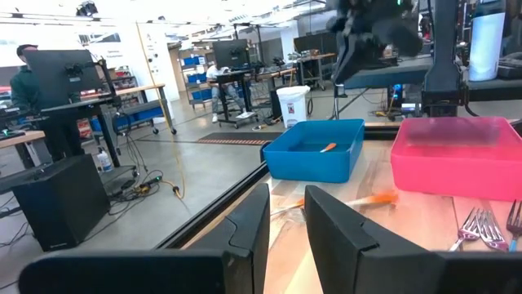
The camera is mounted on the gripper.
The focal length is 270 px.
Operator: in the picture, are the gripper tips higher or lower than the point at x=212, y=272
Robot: higher
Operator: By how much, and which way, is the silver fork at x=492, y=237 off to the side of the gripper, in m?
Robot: 0.274 m to the right
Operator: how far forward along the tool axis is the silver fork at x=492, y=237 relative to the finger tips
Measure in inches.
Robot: 6.8 in
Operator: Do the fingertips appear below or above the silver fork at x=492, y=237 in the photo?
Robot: above
